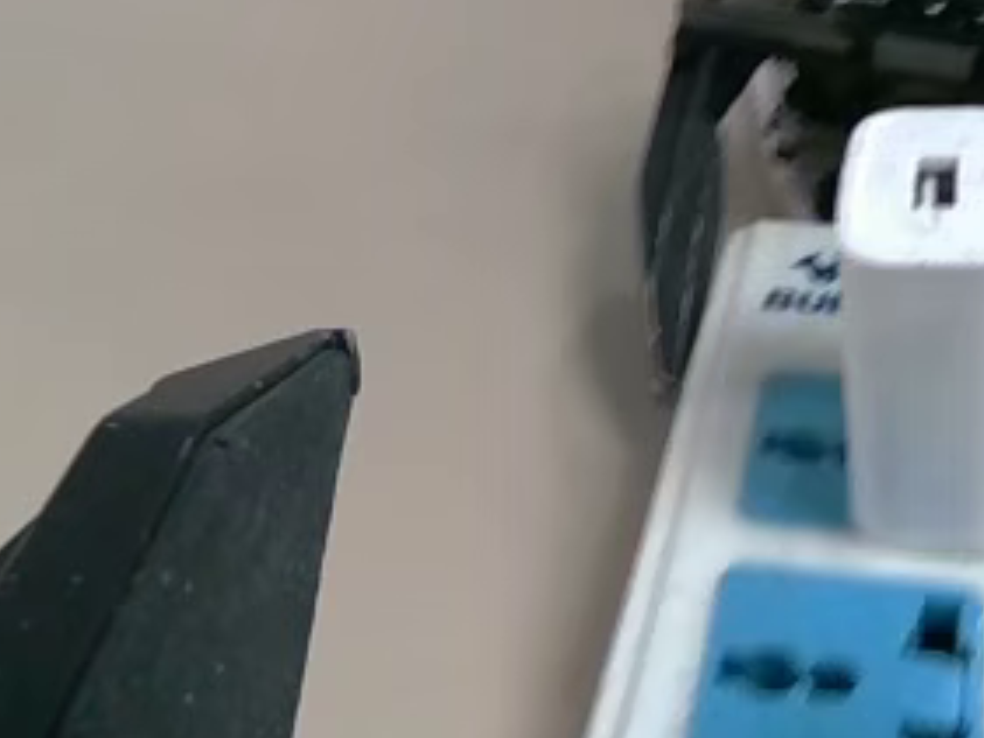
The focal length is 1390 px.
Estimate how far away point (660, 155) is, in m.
0.264
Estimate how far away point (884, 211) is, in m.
0.171
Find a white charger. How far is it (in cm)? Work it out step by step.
Location: (940, 180)
Opposite edges: (936, 110), (936, 550)
Span in the image = 550 − 110 = 440 px
Real span ≈ 5.9 cm
Distance = focal length × real span / span in the image = 1390 × 5.9 / 440 = 18.6 cm
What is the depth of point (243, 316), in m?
0.300
